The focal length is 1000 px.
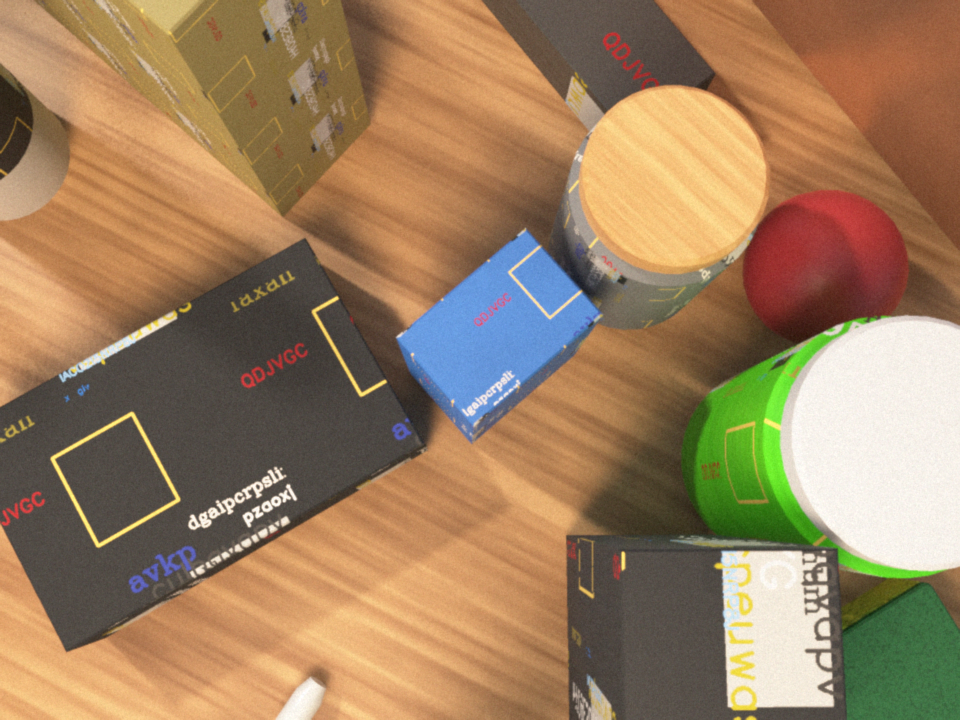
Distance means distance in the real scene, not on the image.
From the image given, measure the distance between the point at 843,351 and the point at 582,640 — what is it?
0.493 feet

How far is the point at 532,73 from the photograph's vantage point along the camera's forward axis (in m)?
0.473

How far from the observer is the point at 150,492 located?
39.7 centimetres

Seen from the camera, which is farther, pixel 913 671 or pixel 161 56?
pixel 913 671

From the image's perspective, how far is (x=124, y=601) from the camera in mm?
391

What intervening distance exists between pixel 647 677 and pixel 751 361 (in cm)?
20.6

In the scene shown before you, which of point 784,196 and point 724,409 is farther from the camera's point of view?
point 784,196

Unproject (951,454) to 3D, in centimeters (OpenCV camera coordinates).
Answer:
(14.1, 2.8, 30.0)

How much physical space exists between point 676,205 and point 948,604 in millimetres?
232

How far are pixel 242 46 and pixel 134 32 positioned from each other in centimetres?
3.7

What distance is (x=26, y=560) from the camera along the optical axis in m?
0.393

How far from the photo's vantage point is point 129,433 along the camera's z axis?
0.401 metres

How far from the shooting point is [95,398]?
1.320ft

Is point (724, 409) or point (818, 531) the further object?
point (724, 409)

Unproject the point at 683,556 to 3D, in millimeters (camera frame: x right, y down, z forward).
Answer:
(59, 57, 290)

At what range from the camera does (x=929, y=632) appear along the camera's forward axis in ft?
1.322

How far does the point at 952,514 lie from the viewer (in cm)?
29.8
